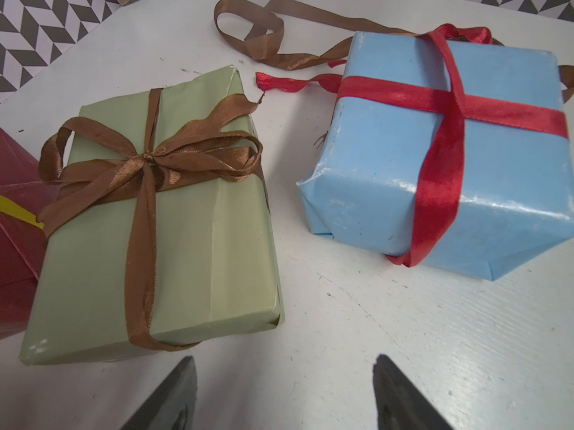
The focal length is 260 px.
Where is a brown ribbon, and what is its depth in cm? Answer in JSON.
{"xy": [197, 157], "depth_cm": 15.6}
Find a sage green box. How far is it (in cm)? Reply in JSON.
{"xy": [217, 283], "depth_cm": 13.4}
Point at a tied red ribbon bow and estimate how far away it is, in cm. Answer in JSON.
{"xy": [443, 166], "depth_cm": 13.2}
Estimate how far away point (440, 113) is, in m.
0.151
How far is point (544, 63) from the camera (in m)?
0.158
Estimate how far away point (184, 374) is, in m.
0.080
